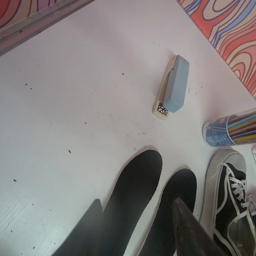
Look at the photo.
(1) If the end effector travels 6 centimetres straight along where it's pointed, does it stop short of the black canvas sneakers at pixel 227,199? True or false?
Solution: true
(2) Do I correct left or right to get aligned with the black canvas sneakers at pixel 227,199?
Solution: right
